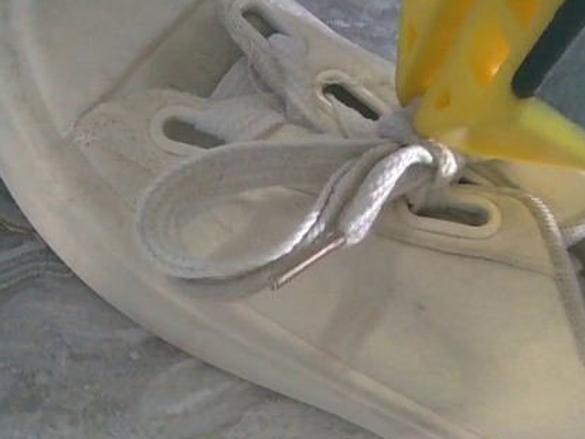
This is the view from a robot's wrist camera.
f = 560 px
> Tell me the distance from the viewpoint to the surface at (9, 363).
Approximately 15.4cm.
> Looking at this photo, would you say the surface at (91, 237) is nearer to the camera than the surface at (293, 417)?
Yes
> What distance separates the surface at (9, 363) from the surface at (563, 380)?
Looks like 14.1cm.
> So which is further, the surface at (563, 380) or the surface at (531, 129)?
The surface at (563, 380) lies farther out.
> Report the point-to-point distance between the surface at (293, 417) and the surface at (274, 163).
About 8.3cm, straight-line.
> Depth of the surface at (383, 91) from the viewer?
Somewhere near 14.4cm.
